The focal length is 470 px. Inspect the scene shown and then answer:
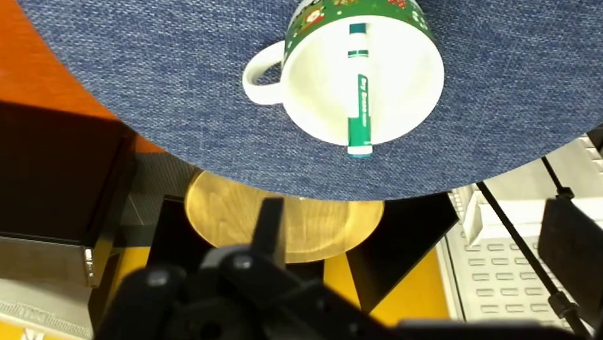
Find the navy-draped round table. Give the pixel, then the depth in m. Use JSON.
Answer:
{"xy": [163, 58], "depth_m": 0.431}

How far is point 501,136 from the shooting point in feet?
1.687

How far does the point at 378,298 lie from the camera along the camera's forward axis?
57.57 inches

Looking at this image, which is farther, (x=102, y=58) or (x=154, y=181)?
(x=154, y=181)

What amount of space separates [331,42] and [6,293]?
1.405 meters

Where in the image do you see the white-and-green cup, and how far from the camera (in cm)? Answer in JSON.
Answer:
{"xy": [421, 80], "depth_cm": 35.5}

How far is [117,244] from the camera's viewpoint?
1.785 m

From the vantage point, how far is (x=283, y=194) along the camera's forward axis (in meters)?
0.583

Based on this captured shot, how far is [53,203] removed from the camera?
3.955 feet

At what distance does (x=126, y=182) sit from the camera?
1504 millimetres

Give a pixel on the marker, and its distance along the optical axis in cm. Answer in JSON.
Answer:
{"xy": [360, 97], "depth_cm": 37.0}

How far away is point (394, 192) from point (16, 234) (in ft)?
3.137

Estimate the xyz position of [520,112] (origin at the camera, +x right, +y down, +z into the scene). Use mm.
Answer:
(229, -60, 486)

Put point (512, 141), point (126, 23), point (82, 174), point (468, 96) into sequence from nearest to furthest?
point (126, 23) < point (468, 96) < point (512, 141) < point (82, 174)

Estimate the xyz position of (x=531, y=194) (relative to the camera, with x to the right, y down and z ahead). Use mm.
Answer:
(708, 75, 1434)

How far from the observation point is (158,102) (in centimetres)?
46.7

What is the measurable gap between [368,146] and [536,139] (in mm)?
253

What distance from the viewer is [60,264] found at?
47.87 inches

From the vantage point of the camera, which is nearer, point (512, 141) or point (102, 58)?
point (102, 58)

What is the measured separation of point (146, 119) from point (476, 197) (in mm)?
1235
